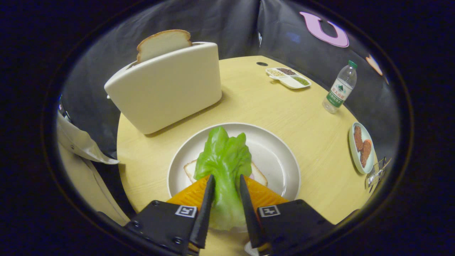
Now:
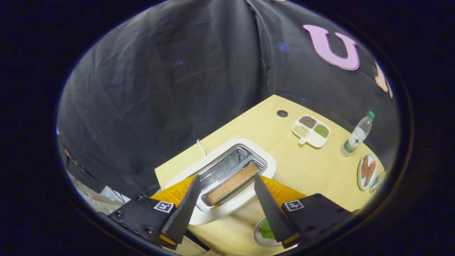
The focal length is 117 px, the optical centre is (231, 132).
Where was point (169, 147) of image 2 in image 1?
hidden
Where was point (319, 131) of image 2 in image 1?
[298, 79]
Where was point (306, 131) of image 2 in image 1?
[281, 74]
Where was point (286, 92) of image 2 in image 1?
[272, 56]
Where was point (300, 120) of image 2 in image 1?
[278, 68]
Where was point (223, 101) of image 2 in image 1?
hidden
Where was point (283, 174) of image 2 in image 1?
[241, 98]
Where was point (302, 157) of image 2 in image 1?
[270, 91]
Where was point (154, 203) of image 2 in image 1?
on the gripper
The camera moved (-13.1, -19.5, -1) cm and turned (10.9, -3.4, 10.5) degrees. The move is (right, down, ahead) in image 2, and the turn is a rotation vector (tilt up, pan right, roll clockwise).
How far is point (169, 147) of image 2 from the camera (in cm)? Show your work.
Match in image 1: hidden, so can't triangulate
Estimated depth ≈ 68.7 cm
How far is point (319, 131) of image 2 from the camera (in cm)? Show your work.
Match in image 1: (298, 79)
Lens distortion: too large to triangulate
Estimated depth ≈ 37.3 cm
